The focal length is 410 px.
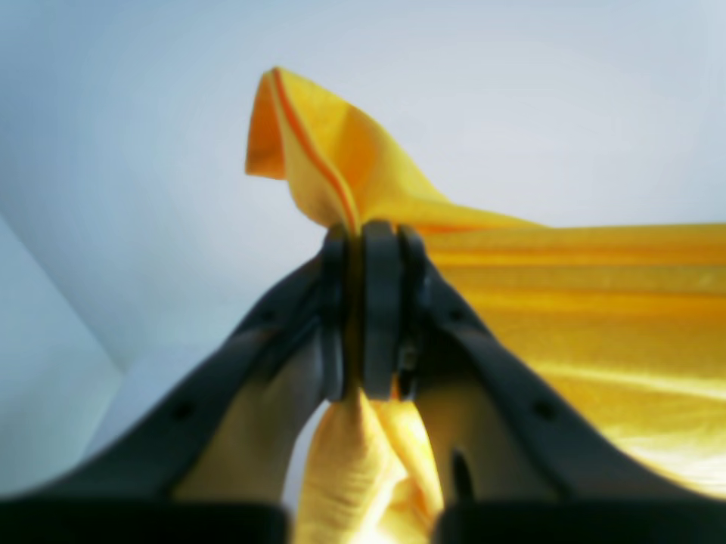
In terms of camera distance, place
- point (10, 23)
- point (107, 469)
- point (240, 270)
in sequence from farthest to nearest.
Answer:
1. point (240, 270)
2. point (10, 23)
3. point (107, 469)

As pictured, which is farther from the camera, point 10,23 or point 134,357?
point 134,357

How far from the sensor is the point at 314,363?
9.5cm

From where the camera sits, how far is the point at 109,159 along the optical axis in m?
0.501

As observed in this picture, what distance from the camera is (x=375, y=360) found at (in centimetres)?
9.7

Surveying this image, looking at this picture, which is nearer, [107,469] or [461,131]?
[107,469]

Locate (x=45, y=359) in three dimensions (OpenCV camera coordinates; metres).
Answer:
(-0.463, 0.128, 0.600)

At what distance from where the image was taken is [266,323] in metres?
0.086

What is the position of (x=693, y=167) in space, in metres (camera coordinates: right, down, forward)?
(0.432, -0.137, 0.530)

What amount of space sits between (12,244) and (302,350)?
665mm

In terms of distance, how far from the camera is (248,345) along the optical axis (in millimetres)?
77

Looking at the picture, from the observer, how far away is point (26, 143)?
1.597 feet

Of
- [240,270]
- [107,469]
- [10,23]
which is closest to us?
[107,469]

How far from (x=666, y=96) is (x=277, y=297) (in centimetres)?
57.2

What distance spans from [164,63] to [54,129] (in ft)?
0.532

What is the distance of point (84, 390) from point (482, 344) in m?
0.753

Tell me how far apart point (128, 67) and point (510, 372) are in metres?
0.510

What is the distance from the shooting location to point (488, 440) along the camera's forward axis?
0.218 feet

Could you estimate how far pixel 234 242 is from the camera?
23.17 inches

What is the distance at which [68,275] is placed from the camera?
2.027 ft

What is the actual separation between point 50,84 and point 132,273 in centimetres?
26.9

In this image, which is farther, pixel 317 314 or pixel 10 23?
pixel 10 23

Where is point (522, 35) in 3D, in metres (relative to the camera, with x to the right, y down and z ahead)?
(0.166, -0.247, 0.427)
